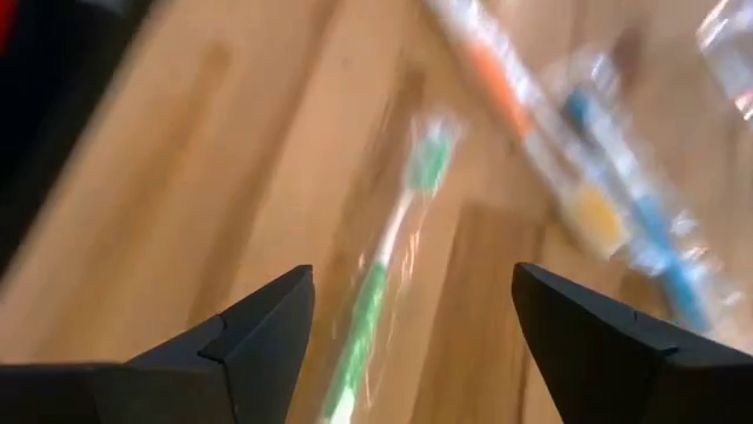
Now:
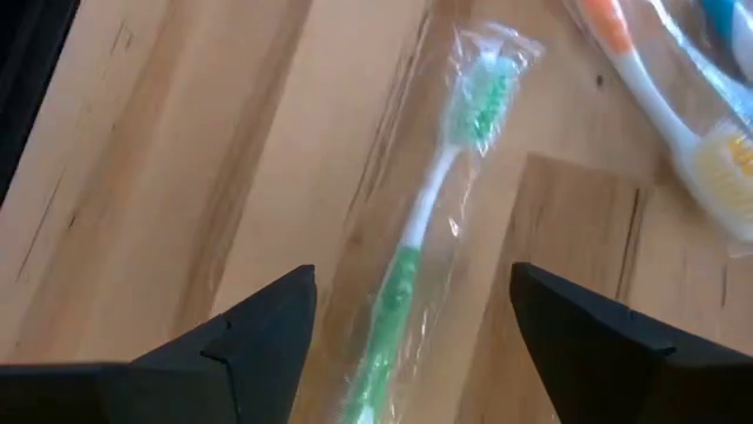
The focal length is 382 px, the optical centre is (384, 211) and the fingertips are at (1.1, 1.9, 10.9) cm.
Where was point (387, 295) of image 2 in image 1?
[363, 301]
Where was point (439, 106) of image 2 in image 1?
[400, 164]
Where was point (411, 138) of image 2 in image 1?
[380, 187]
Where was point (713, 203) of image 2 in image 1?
[583, 233]
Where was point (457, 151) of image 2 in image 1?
[413, 195]
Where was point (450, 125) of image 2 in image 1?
[408, 177]
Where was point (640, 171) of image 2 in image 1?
[538, 213]
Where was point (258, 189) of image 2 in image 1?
[262, 220]
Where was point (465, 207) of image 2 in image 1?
[418, 236]
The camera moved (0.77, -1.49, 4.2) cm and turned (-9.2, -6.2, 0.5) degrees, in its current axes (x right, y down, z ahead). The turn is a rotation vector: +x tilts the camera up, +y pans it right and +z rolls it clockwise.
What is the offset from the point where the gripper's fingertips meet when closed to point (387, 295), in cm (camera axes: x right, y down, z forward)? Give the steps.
In image 1: (363, 301)
Lens distortion: small
Without the rotation = (363, 301) rotated by (9.2, 6.2, -0.5) degrees = (405, 238)
Shift in y = 238 - 295 = -57 px
Pixels from centre = 238 - 211 = 27 px
Depth = (focal length * move down - pixels from centre * move ahead) / shift = (382 * (-1.49) - 27 * 4.2) / (-57) = (-569.18 - 113.4) / (-57) = -682.58 / (-57) = 12.0 cm
Right of the camera = (x - centre x) * depth / focal length = (387 - 384) * 12.0 / 382 = 0.1 cm
Down from the camera = (y - centre y) * depth / focal length = (295 - 211) * 12.0 / 382 = 2.6 cm
Offset = (right, down, depth) - fingertips = (0.1, 2.6, 12.0) - (1.1, 1.9, 10.9) = (-1.0, 0.7, 1.1) cm
If I closed now, would that point be between the fingertips? maybe
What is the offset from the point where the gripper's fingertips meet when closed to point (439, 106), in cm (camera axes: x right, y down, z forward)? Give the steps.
In image 1: (400, 164)
Lens distortion: small
Without the rotation = (400, 164) rotated by (9.2, 6.2, -0.5) degrees = (442, 99)
Shift in y = 99 - 106 = -7 px, too small to triangulate
Depth ~ 12.8 cm
Right of the camera = (x - centre x) * depth / focal length = (439 - 384) * 12.8 / 382 = 1.8 cm
Down from the camera = (y - centre y) * depth / focal length = (106 - 211) * 12.8 / 382 = -3.5 cm
Offset = (right, down, depth) - fingertips = (1.8, -3.5, 12.8) - (1.1, 1.9, 10.9) = (0.7, -5.4, 1.9) cm
If I closed now, would that point be between the fingertips? no
